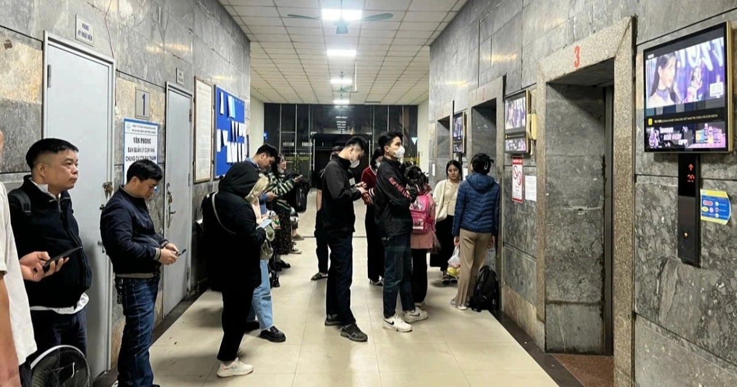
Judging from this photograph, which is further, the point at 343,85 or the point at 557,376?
the point at 343,85

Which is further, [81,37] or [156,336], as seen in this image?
[156,336]

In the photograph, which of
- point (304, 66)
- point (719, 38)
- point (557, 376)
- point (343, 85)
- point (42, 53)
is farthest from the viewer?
point (343, 85)

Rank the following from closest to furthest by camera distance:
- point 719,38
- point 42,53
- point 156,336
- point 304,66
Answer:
point 719,38 < point 42,53 < point 156,336 < point 304,66

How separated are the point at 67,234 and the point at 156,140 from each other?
5.95 ft

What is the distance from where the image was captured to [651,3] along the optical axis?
7.53ft

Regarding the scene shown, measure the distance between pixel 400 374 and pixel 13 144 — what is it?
247 centimetres

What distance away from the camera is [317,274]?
559cm

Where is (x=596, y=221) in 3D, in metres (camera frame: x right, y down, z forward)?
(1.63, 0.20, 3.39)

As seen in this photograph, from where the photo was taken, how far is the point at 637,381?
2.46 meters

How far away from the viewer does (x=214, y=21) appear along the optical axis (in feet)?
18.0

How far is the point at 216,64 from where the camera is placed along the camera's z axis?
5.60m

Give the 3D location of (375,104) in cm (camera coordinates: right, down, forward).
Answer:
(25, -319, 1703)

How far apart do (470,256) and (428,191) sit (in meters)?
0.71

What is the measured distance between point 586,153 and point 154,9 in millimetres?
3476

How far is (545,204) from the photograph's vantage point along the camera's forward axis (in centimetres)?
343

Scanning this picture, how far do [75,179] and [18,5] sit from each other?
828mm

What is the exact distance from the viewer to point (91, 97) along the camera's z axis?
2.77m

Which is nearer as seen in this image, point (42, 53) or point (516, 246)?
point (42, 53)

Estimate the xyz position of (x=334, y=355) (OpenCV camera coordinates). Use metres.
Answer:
(-0.24, 1.15, 3.36)

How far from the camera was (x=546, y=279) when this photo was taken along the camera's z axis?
3438 mm

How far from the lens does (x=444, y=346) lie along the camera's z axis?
3.55m

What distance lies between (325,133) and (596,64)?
48.6 feet
